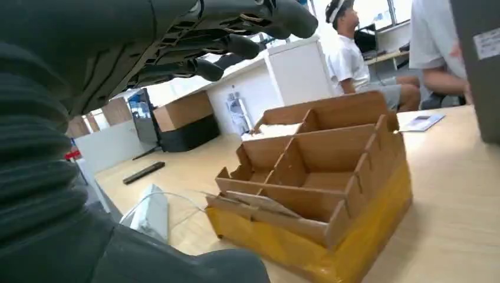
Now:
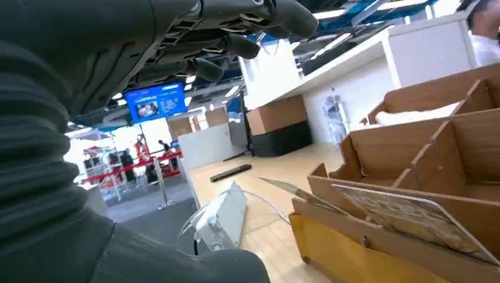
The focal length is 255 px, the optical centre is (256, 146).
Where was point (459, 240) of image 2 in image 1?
[283, 210]
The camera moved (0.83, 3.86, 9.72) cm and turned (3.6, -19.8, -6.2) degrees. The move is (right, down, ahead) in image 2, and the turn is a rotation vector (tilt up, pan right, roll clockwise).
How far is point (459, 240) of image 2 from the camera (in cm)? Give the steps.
In image 1: (283, 210)
Lens distortion: small
With the camera's turn undone = (283, 210) rotated by (-3.6, 19.8, 6.2) degrees = (372, 243)
Disparity in x = 372 − 459 = -87 px
Pixels from centre = 372 − 256 = 116 px
Depth = (focal length × move right − pixels from centre × move ahead) ÷ disparity = (255 × 0.83 − 116 × 9.72) ÷ (-87) = (211.65 − 1127.52) ÷ (-87) = -915.87 ÷ (-87) = 10.5 cm
